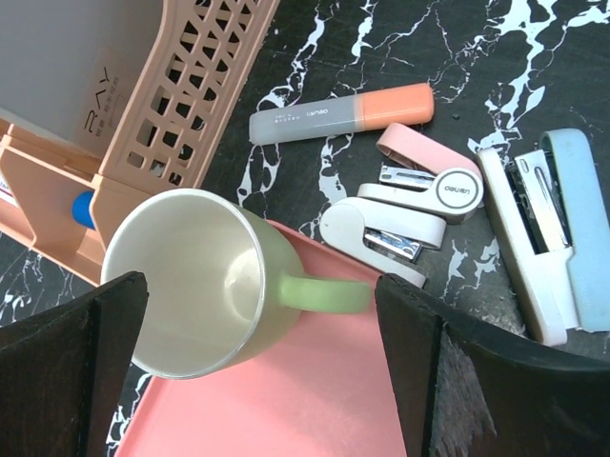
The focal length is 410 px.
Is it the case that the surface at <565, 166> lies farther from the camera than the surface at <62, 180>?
no
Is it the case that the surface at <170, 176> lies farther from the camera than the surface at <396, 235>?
yes
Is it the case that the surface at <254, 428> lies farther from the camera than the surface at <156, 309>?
yes
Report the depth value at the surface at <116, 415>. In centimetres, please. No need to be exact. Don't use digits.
twenty-nine centimetres
